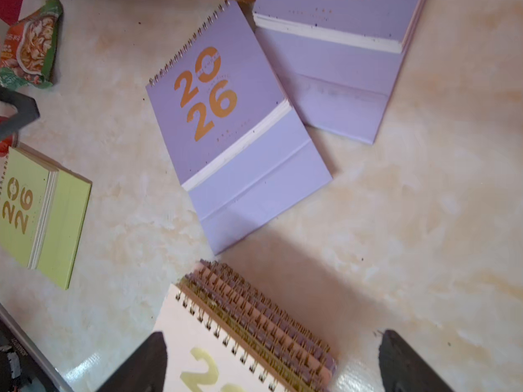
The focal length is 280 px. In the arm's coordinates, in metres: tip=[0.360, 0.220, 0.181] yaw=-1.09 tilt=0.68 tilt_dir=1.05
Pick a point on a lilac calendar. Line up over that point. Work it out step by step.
Lilac calendar: at (247, 161)
Going straight down, the gripper lands at: (346, 268)
Offset right in the image ≈ -0.099 m
Offset up in the image ≈ 0.096 m
Image right, in the arm's axes = (cos(yaw), sin(yaw)) = (cos(-1.09), sin(-1.09)) = (0.462, -0.887)
Image up, in the arm's axes = (-sin(yaw), cos(yaw)) = (0.887, 0.462)
Move = offset right * image right + offset up * image up = -0.099 * (0.462, -0.887) + 0.096 * (0.887, 0.462) = (0.039, 0.132) m
Target = tip + move = (0.360, 0.220) + (0.039, 0.132) = (0.399, 0.352) m
Distance to move = sqrt(0.039^2 + 0.132^2) = 0.138 m
Lined up before moving (within 0.02 m)? 0.138 >= 0.02, so no
